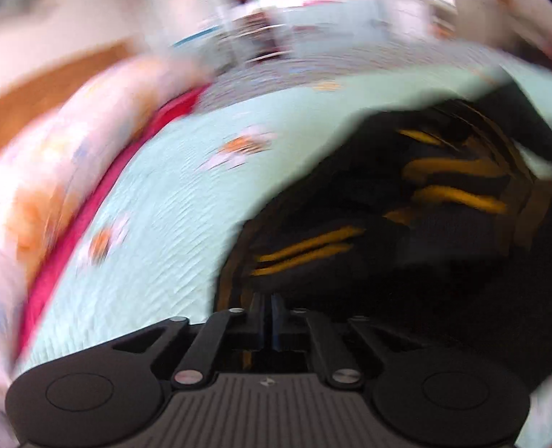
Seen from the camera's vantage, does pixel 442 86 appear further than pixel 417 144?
Yes

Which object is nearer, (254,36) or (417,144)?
(417,144)

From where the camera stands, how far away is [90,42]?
0.97 metres

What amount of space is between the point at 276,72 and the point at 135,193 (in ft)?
2.86

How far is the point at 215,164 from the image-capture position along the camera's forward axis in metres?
0.48

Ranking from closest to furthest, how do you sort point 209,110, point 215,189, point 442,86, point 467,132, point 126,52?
point 467,132 < point 215,189 < point 442,86 < point 209,110 < point 126,52

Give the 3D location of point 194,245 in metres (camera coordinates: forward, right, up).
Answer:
(0.328, -0.104, -0.026)

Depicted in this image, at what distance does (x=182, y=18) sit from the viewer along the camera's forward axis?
1.69 meters

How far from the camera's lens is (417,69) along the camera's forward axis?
704 millimetres

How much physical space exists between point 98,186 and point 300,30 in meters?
2.13

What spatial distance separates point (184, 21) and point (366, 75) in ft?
6.31

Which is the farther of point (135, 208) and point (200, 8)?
point (200, 8)

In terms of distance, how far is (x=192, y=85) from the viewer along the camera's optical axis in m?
1.04

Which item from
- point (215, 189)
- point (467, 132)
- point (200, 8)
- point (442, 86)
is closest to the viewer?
point (467, 132)

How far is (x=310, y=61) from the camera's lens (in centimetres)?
105.4

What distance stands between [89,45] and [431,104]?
165.4 cm

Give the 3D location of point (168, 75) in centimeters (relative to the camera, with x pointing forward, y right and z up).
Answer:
(80.3, -38.6, 54.5)

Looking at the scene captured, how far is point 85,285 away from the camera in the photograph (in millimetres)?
318

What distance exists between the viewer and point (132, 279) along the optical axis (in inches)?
12.11

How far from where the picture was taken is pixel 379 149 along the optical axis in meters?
0.28

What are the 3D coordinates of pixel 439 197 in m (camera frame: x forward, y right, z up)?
(0.245, 0.175, 0.030)

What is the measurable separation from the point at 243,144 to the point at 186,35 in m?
2.10

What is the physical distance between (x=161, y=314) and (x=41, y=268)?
0.29 meters
